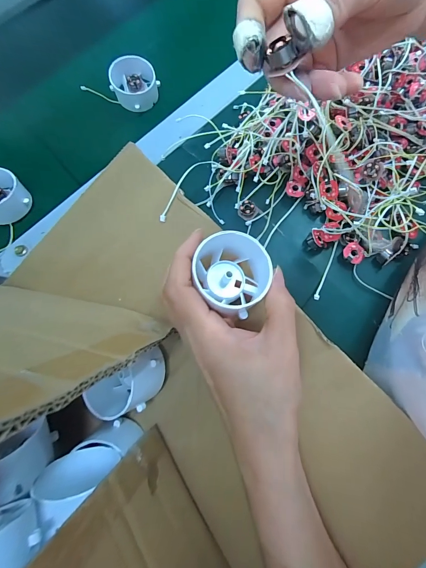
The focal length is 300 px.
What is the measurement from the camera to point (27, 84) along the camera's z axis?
375 millimetres

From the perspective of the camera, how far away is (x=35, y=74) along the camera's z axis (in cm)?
37.9

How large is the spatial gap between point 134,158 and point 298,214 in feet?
0.55

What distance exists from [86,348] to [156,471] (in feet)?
0.41

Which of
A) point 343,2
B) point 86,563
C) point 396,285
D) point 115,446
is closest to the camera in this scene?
point 343,2

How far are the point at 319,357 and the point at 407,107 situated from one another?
0.29 meters

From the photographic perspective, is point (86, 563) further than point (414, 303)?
No

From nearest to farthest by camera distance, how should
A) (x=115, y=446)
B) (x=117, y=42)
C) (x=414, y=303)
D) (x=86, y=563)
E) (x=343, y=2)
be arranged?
1. (x=343, y=2)
2. (x=86, y=563)
3. (x=414, y=303)
4. (x=115, y=446)
5. (x=117, y=42)

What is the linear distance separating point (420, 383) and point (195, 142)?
0.29 meters

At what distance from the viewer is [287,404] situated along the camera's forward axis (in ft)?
0.57

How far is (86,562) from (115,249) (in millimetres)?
192

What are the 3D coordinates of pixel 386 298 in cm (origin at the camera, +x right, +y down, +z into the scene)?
(17.0, 1.1, 28.2)

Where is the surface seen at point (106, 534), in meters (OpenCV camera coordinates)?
(-0.050, 0.119, 0.179)

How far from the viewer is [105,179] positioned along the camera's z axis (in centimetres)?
26.5

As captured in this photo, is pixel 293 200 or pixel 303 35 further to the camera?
pixel 293 200

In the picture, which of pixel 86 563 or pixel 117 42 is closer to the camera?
pixel 86 563

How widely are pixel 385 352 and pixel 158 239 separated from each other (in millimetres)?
197

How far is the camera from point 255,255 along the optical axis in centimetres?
20.5

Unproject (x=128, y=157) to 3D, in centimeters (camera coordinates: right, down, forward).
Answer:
(-7.3, -11.3, 25.3)

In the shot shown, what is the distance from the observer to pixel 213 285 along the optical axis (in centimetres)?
20.6

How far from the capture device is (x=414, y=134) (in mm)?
283

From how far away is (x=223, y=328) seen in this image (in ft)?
0.57

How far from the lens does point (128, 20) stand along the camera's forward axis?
1.287 ft
